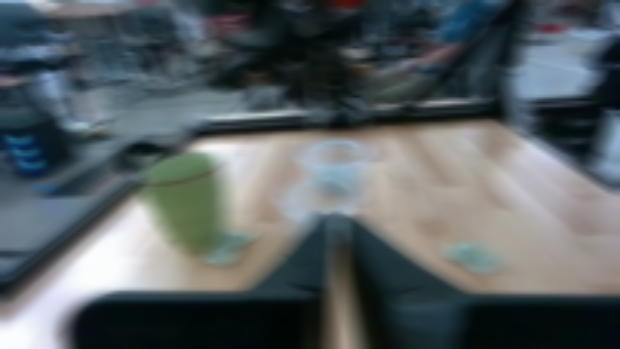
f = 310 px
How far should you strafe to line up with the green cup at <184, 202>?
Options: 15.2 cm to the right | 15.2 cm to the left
15.2 cm to the left

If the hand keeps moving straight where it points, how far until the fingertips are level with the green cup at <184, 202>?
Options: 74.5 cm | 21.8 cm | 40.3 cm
21.8 cm

